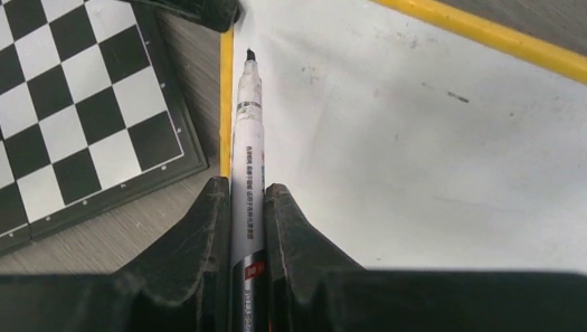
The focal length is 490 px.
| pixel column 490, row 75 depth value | 156 millimetres |
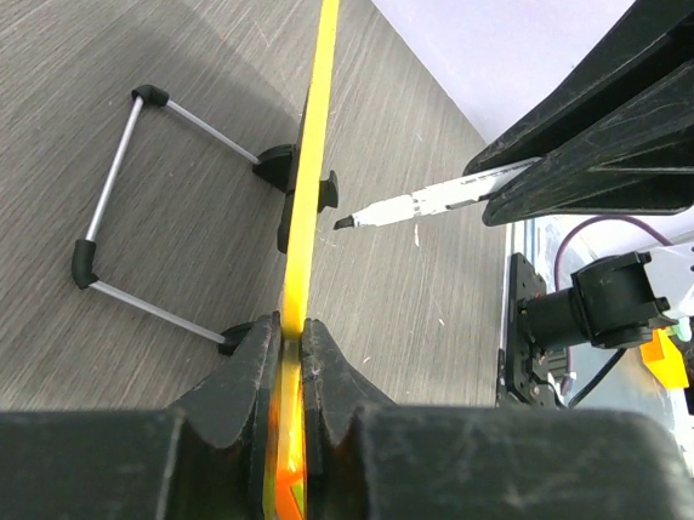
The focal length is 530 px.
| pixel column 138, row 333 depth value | 280 millimetres |
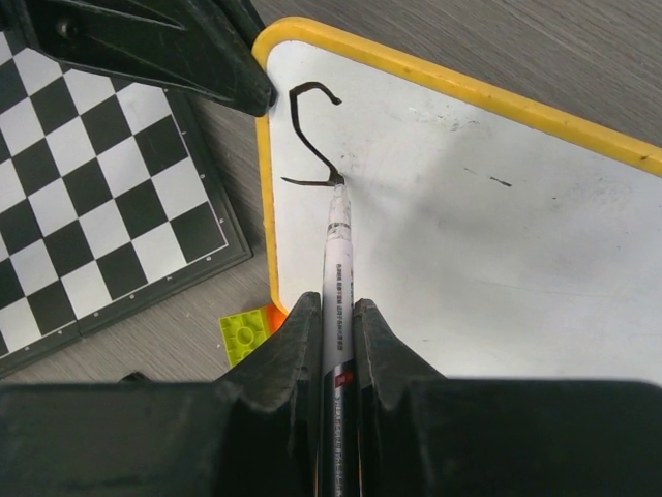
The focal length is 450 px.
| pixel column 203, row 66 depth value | 158 millimetres |
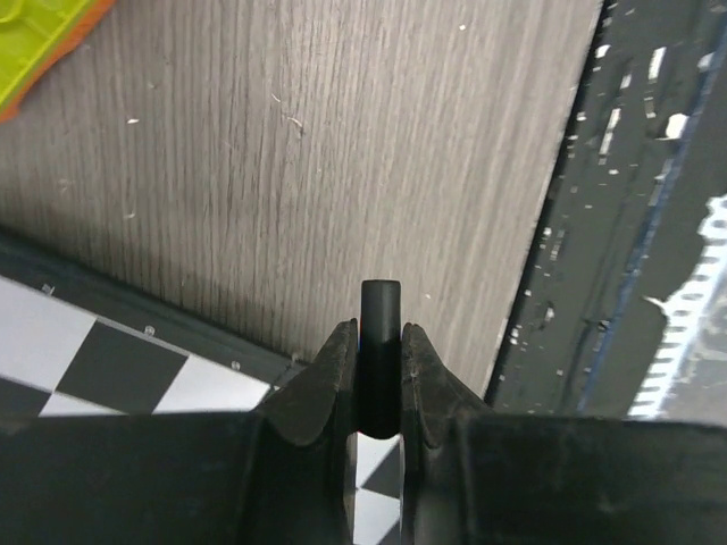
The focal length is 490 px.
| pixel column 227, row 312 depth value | 211 millimetres |
